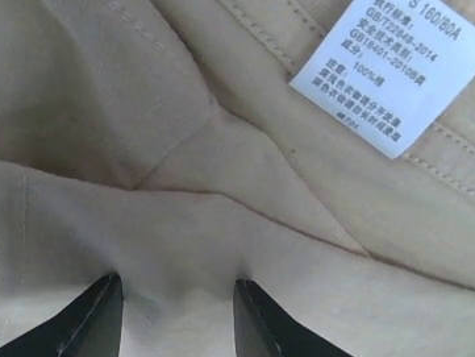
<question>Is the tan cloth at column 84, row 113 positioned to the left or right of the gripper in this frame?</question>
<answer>left</answer>
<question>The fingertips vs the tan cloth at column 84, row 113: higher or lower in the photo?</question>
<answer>Lower.</answer>
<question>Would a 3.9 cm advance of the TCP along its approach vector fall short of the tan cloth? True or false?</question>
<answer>False.</answer>
